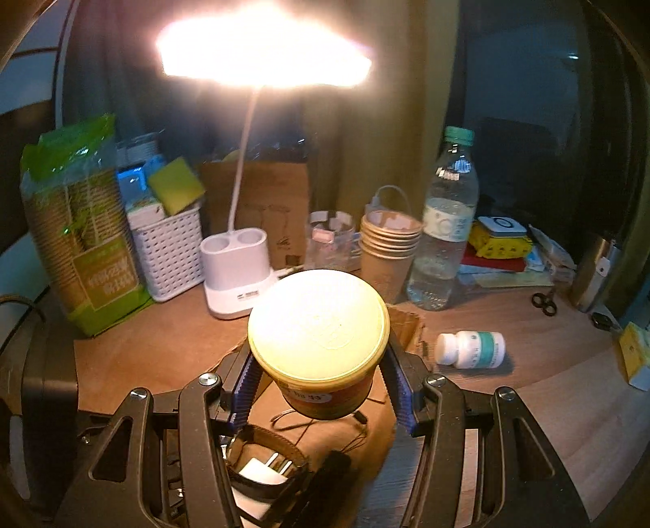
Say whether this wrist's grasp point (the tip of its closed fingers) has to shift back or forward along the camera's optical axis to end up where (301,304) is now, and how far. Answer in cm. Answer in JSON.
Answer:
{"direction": "back", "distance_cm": 2.9}

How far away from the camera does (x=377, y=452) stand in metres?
0.12

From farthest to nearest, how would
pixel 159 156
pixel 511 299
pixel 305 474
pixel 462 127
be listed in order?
pixel 462 127 → pixel 511 299 → pixel 159 156 → pixel 305 474

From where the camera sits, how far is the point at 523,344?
24.8cm

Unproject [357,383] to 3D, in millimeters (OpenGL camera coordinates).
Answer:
(13, -43, -84)

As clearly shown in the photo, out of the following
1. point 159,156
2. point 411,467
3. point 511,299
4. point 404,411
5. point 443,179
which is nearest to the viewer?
point 404,411

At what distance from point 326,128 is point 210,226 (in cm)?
24.9

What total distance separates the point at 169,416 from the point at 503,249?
1.572 feet

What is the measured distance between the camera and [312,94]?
13.06 inches

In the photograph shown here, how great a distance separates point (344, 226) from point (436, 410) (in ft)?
0.87

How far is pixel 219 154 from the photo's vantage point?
1.143ft

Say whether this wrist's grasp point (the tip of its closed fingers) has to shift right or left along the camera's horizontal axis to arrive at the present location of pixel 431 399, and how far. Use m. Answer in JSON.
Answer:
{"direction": "right", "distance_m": 0.036}

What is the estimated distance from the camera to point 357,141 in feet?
1.26

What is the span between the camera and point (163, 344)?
0.25 metres

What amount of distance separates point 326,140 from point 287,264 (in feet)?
0.72

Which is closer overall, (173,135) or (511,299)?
(511,299)

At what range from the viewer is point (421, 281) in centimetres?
30.7

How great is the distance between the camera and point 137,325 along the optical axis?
0.26 meters

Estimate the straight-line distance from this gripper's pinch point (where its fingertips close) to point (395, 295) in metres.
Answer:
0.21

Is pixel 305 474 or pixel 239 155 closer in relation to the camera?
pixel 305 474

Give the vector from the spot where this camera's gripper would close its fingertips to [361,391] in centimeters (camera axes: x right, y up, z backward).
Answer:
(1.6, -1.8, 3.2)

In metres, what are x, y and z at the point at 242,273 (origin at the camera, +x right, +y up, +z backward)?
(-0.103, -0.010, -0.319)

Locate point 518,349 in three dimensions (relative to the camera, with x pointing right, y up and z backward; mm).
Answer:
(264, -111, -243)

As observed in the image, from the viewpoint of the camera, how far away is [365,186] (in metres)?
0.42

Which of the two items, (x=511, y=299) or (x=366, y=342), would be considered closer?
(x=366, y=342)

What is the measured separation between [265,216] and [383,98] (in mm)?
272
